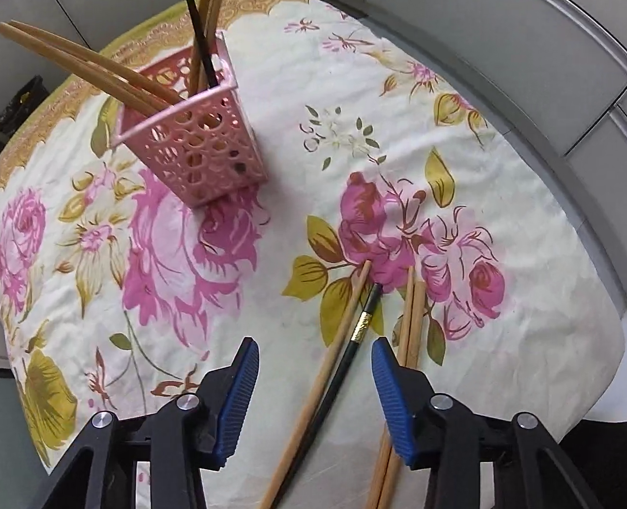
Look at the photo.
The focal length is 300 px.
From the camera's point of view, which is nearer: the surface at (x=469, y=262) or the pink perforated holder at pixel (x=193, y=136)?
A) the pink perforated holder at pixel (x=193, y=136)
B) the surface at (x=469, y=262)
A
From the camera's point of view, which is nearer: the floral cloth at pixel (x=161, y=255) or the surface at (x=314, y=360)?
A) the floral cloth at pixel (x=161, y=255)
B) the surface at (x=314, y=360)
B
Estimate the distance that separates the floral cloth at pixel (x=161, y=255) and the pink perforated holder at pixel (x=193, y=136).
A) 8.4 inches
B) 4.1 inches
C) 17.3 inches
B
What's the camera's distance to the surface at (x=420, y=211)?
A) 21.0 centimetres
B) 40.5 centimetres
A
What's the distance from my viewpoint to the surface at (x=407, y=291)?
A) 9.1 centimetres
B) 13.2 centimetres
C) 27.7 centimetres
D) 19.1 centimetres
D
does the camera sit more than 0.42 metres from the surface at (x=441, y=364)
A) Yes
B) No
B
